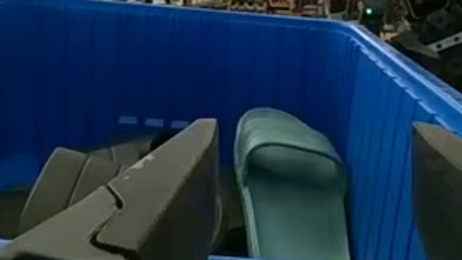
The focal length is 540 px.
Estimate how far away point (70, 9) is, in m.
0.667
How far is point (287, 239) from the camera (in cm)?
44.1
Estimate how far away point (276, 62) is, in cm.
62.5
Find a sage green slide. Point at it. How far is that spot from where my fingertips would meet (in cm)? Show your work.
Where the fingertips would meet: at (324, 149), depth ~ 11.0 cm
Sage green slide: at (287, 160), depth ~ 49.0 cm
Forward = object depth - fingertip depth = 49.0 - 11.0 = 38.0 cm
Right of the fingertips ~ 0.2 cm
Down from the fingertips ~ 7.7 cm
Distance = sqrt(forward**2 + right**2 + down**2) = sqrt(38.0**2 + 0.2**2 + 7.7**2) = 38.8 cm
